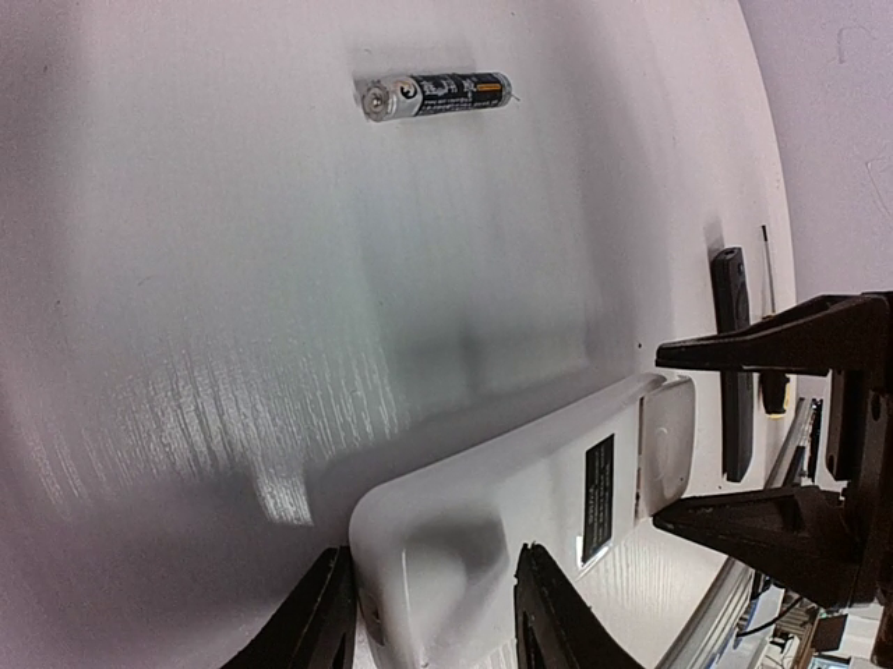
**Question:** Does moving the black remote to the image centre require increasing its x-coordinate?
**Answer:** No

**Question:** If a plate must go to the right of both the black remote and the battery @ (x=408, y=96) in the image, which one must it go beside, the black remote or the battery @ (x=408, y=96)?
**Answer:** The black remote

